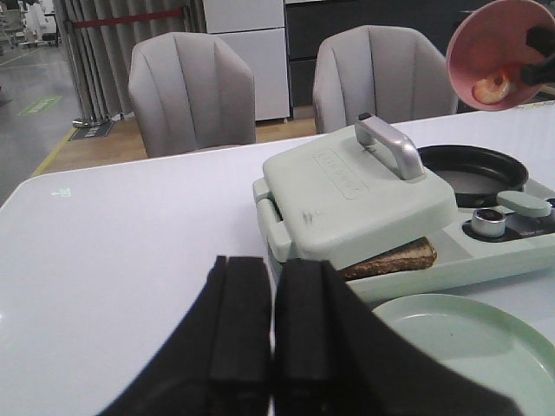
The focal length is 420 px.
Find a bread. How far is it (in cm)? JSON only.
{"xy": [417, 255], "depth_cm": 41.8}
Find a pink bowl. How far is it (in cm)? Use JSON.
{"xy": [488, 42], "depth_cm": 52.4}
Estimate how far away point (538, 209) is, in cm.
43.2
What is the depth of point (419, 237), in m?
0.409
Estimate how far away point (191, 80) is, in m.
1.730
